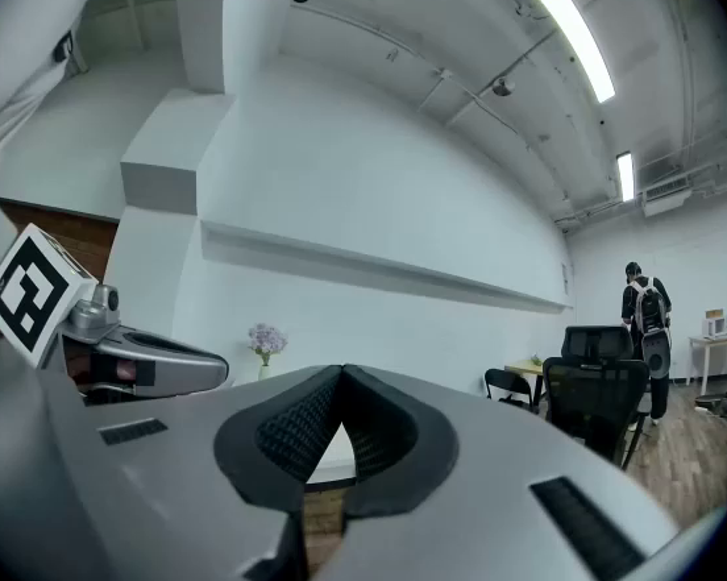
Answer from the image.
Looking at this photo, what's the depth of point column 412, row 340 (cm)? 133.6
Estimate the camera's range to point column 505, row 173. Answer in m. 2.145
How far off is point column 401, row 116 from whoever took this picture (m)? 1.362
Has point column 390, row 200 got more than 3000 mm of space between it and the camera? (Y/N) N.
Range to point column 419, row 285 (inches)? 55.5
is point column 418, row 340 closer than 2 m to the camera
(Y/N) Y.
